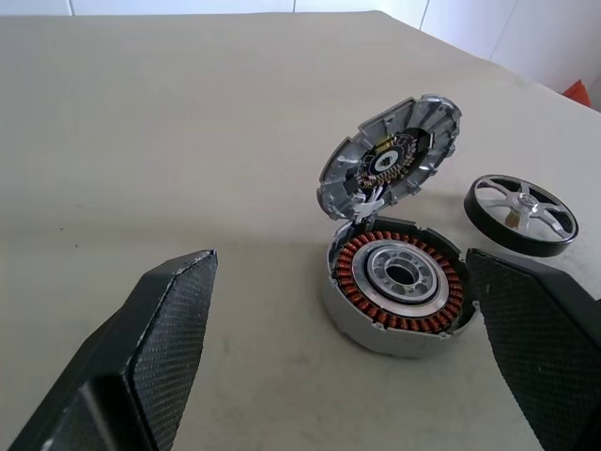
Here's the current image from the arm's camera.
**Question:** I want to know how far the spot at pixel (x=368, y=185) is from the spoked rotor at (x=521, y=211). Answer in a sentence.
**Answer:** They're about 14.4 cm apart.

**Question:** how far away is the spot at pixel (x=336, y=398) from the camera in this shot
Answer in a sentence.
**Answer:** I'd say 18.0 cm.

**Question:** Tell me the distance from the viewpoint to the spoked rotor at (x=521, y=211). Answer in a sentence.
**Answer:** Its depth is about 27.9 cm.

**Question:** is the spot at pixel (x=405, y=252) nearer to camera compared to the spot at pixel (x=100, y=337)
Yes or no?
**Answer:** No.

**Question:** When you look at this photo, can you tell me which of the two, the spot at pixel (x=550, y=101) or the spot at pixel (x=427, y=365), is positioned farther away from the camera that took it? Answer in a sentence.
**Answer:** The spot at pixel (x=550, y=101) is further.

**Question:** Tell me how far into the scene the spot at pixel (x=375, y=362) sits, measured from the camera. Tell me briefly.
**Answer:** Approximately 19.8 cm.

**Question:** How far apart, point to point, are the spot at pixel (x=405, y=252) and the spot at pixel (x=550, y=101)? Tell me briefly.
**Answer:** approx 50.0 cm

